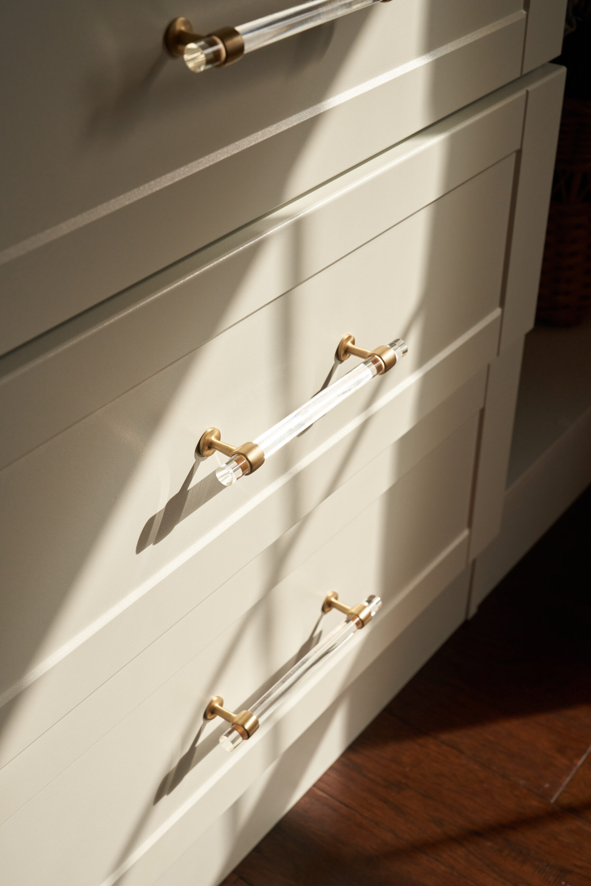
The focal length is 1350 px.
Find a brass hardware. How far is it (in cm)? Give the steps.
Location: (189, 36)
Endpoints: (164, 34), (244, 48)
Size in the image = sqrt((244 - 164)**2 + (48 - 34)**2) = 81 px
Actual size ~ 4.1 cm
Distance from the camera = focal length * actual size / size in the image = 1350 * 4.1 / 81 = 68.3 cm
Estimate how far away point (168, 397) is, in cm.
77.0
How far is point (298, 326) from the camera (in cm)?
84.9
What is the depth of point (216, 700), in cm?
92.1
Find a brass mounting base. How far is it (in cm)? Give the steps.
Location: (229, 450)
Endpoints: (199, 440), (264, 459)
Size in the image = sqrt((264 - 199)**2 + (459 - 440)**2) = 68 px
Actual size ~ 4.0 cm
Distance from the camera = focal length * actual size / size in the image = 1350 * 4.0 / 68 = 79.4 cm
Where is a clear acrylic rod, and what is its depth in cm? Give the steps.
Location: (309, 413)
Endpoints: (219, 480), (403, 342)
Size in the image = sqrt((403 - 219)**2 + (480 - 342)**2) = 230 px
Actual size ~ 14.3 cm
Distance from the camera = focal length * actual size / size in the image = 1350 * 14.3 / 230 = 83.9 cm
